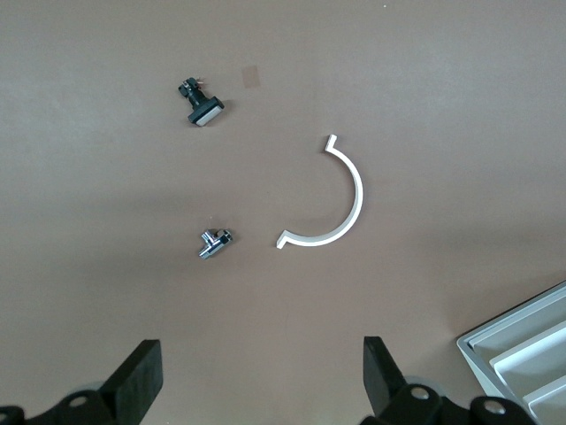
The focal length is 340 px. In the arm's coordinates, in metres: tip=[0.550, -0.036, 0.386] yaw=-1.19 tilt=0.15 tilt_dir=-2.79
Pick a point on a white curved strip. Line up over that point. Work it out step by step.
White curved strip: at (287, 236)
Where the gripper would land: (280, 196)
Error right in the picture: about 0.011 m
Error up in the picture: about -0.062 m
Picture right, in the arm's axes = (cos(yaw), sin(yaw)) = (cos(-1.19), sin(-1.19)) = (0.372, -0.928)
Picture up, in the arm's axes = (-sin(yaw), cos(yaw)) = (0.928, 0.372)
Move = error right * picture right + error up * picture up = 0.011 * (0.372, -0.928) + (-0.062) * (0.928, 0.372) = (-0.053, -0.033) m
Target = tip + move = (0.550, -0.036) + (-0.053, -0.033) = (0.497, -0.069) m
Length of the move = sqrt((-0.053)^2 + (-0.033)^2) = 0.062 m
Lined up already (within 0.02 m)? 0.062 >= 0.02, so no
